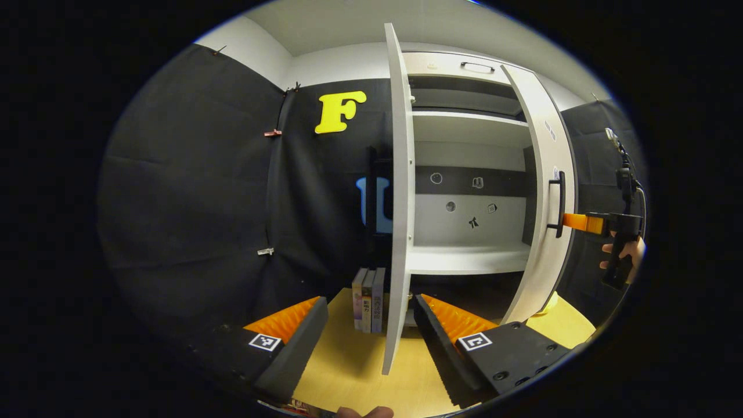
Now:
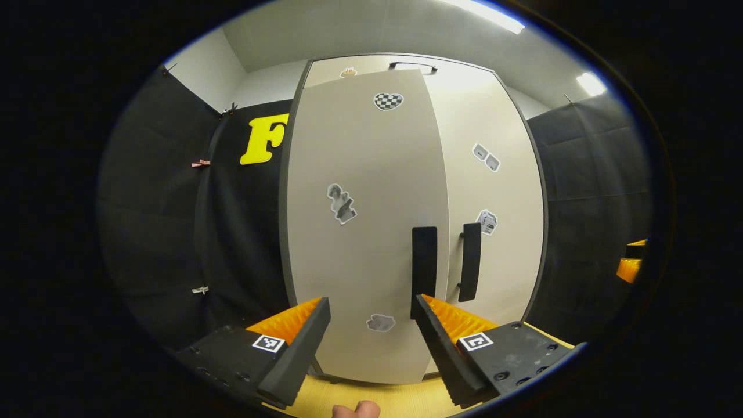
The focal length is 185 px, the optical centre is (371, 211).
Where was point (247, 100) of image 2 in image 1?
[306, 79]
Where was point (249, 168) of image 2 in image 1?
[323, 137]
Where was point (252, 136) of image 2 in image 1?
[325, 109]
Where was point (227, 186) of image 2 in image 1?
[301, 153]
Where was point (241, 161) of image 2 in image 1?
[316, 131]
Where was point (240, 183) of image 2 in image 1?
[315, 150]
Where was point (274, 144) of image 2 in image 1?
[348, 116]
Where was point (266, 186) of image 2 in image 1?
[340, 152]
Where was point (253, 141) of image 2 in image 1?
[326, 114]
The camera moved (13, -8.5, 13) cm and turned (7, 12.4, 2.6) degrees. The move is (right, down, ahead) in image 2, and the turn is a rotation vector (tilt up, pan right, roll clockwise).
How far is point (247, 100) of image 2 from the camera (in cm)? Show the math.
In image 1: (306, 79)
Lens distortion: too large to triangulate
Depth by eye: about 75.7 cm
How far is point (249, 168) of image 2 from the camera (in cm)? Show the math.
In image 1: (323, 137)
Lens distortion: too large to triangulate
Depth by eye: about 73.6 cm
